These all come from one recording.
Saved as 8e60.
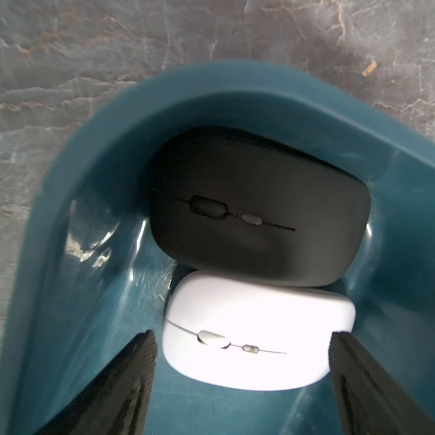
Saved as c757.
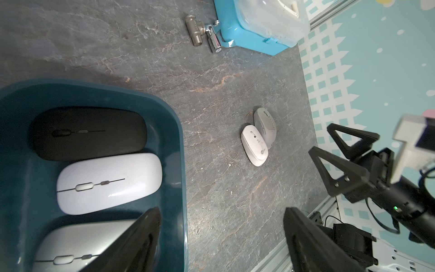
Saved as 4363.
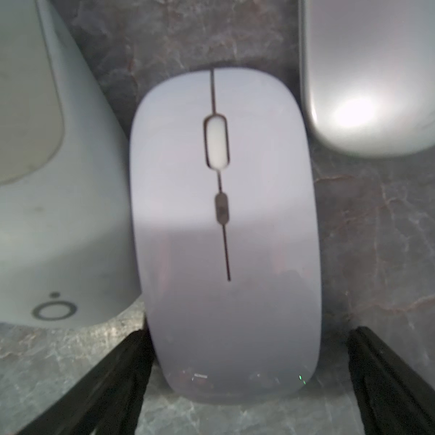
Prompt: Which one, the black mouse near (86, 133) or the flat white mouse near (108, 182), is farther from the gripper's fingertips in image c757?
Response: black mouse

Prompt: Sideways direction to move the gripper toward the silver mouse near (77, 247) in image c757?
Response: left

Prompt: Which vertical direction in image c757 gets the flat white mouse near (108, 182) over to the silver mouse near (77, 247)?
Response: down

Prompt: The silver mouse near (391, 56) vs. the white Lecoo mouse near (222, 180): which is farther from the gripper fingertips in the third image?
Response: silver mouse

